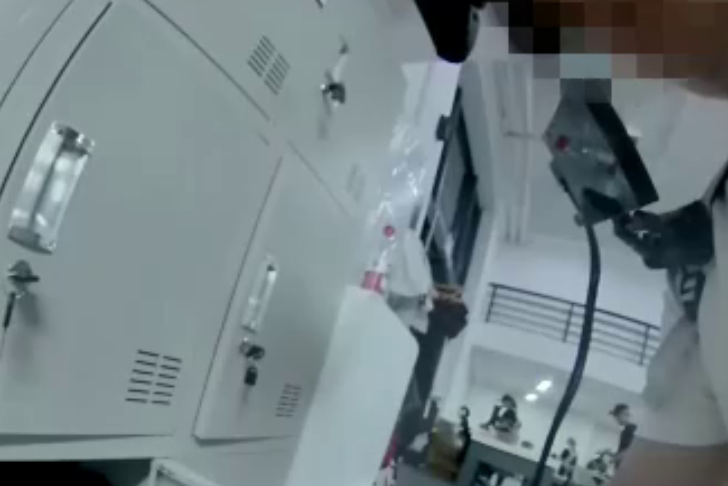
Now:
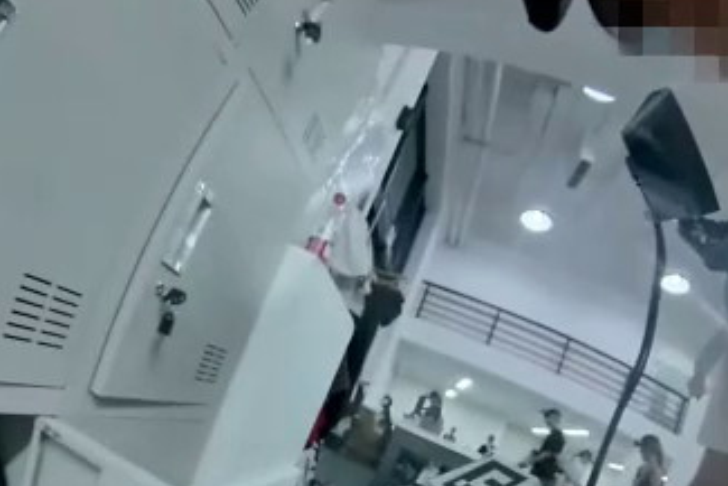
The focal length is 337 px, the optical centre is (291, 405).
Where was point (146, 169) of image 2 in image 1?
[220, 252]
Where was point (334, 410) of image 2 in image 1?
[409, 428]
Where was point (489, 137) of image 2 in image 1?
[531, 129]
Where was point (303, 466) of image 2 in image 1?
[381, 485]
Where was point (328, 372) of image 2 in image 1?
[397, 395]
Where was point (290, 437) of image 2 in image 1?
[365, 459]
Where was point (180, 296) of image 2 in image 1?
[259, 351]
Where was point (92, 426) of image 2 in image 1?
[198, 463]
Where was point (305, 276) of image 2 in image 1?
[364, 311]
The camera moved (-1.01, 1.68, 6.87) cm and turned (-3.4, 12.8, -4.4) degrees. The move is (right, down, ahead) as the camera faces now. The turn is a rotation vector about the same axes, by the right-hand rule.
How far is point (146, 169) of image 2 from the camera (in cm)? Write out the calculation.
In image 1: (220, 252)
Lens distortion: too large to triangulate
Depth by eye ~ 28.9 cm
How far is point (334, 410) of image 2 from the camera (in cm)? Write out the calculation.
In image 1: (409, 428)
Lens distortion: small
Corrected for the turn = (409, 428) rotated by (3.4, -12.8, 4.4) degrees = (328, 413)
Parallax in x = 328 - 334 = -6 px, too small to triangulate
Depth by eye ~ 161.5 cm
